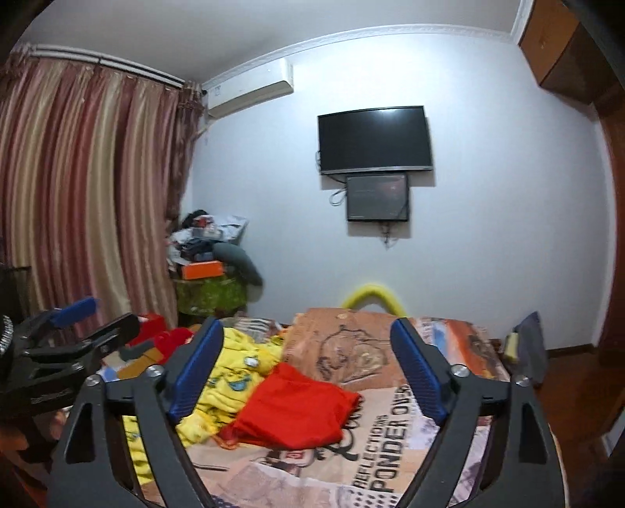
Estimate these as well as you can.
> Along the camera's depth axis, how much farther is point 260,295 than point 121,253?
Approximately 52 cm.
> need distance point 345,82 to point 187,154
That's roughly 140 cm.
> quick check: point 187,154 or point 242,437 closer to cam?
Point 242,437 is nearer.
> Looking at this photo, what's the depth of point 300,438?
37 cm or so.
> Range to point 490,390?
I'd say 6 cm.
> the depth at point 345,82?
I'd estimate 130 cm.
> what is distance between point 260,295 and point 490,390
Close to 180 cm.
